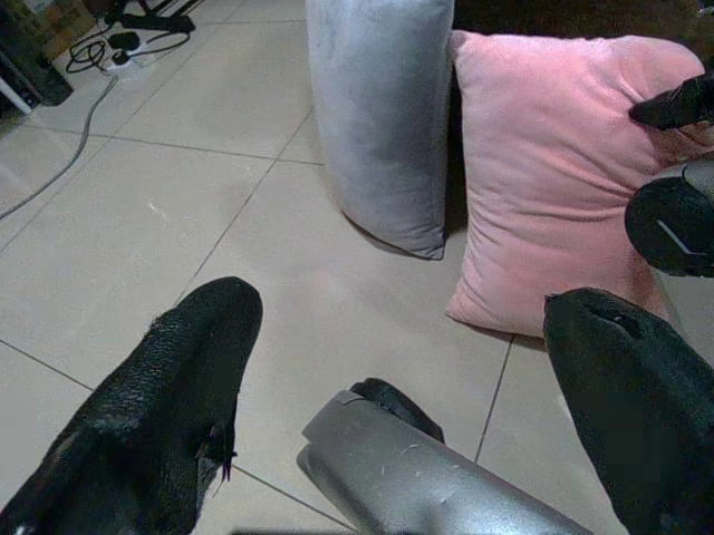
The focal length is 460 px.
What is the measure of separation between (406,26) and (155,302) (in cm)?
65.6

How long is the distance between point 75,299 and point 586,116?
946 mm

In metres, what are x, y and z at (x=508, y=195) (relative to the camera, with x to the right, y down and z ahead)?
(0.171, -0.084, 0.539)

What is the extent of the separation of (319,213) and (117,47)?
1047mm

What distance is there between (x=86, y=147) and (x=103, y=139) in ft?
0.163

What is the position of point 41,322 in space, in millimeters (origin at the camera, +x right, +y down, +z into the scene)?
(-638, 111, 899)

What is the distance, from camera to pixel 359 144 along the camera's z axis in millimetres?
629

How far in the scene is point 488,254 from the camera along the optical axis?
59.8 cm

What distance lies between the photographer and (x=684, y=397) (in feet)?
0.213

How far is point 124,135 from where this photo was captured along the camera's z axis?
1.210m

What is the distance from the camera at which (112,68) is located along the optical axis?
4.590 ft

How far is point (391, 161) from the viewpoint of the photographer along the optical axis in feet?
2.078

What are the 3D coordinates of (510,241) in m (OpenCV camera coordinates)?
(0.180, -0.031, 0.560)

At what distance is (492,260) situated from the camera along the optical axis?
59.3 cm

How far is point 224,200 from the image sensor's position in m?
0.964

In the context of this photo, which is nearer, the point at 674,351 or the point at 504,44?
the point at 674,351

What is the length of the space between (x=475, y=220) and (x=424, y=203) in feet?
0.350

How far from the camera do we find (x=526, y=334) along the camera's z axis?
64.0 cm

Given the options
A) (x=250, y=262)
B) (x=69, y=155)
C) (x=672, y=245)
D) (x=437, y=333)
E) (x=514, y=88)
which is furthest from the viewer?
(x=69, y=155)

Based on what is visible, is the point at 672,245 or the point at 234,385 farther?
the point at 672,245

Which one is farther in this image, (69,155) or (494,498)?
(69,155)

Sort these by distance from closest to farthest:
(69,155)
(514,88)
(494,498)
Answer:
1. (494,498)
2. (514,88)
3. (69,155)

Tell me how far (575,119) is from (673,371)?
45.5cm
